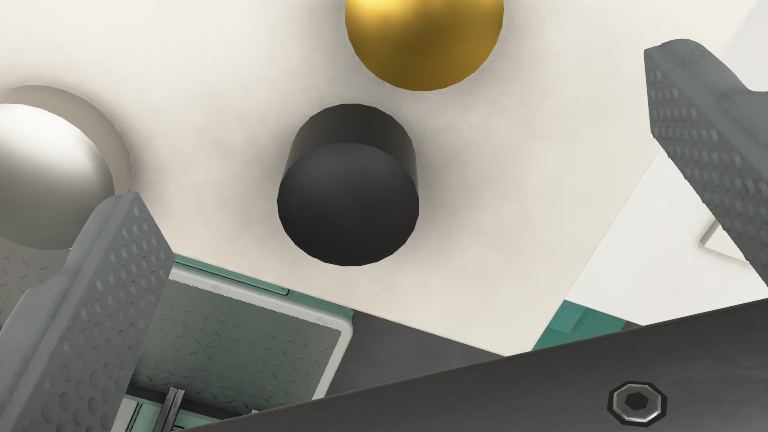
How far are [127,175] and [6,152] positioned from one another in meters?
0.031

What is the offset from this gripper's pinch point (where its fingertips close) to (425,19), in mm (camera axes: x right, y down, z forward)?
(8, -32, 3)

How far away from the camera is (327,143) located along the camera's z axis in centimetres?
16.7

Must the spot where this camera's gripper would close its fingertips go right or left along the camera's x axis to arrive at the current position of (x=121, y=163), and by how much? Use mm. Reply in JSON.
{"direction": "left", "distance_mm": 74}

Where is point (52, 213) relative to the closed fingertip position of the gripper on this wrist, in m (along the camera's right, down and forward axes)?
(-0.091, 0.011, 0.036)

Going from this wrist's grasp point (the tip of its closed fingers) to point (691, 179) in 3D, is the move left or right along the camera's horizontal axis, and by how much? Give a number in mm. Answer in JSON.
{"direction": "right", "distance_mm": 56}

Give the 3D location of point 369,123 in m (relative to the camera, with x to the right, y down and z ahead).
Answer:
(-0.004, -0.024, 0.179)

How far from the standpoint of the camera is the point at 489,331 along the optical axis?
8.98 inches

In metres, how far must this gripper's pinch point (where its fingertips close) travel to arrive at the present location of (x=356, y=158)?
0.016

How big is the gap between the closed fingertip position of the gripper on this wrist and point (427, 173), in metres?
0.048

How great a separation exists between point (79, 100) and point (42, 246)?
43 mm

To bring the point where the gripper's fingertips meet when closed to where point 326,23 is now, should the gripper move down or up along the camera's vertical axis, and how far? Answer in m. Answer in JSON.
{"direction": "up", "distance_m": 0.037}

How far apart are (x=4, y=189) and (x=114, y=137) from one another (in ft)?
0.103

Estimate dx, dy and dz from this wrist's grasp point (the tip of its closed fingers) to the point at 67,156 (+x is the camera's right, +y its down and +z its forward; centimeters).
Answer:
(-8.3, -0.3, 2.8)

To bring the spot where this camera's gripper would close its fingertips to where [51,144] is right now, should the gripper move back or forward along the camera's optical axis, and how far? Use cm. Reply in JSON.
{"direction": "forward", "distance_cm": 2.6}

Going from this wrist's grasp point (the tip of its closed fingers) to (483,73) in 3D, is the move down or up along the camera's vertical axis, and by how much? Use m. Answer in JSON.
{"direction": "up", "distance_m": 0.026}

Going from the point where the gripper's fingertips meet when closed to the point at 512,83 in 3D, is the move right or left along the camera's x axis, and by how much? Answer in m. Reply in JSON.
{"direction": "right", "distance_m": 0.033}

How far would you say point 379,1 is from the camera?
0.154 m

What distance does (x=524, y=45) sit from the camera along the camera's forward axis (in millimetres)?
181

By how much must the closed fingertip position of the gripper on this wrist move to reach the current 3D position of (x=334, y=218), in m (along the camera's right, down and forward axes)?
(-0.014, 0.013, 0.020)
